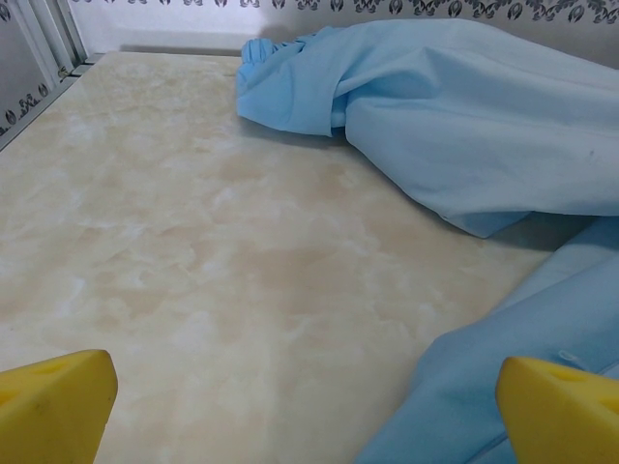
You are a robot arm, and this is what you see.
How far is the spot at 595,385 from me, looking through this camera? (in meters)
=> I'd estimate 0.075 m.
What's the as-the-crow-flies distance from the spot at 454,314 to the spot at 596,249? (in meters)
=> Estimated: 0.083 m.
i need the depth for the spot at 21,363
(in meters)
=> The depth is 0.166 m.
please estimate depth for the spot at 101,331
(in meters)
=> Roughly 0.178 m.
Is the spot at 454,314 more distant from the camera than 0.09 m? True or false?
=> true
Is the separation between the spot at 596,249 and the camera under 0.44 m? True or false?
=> true
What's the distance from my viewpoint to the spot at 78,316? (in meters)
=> 0.183 m, roughly.
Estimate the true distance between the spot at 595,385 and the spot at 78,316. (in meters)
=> I get 0.199 m.
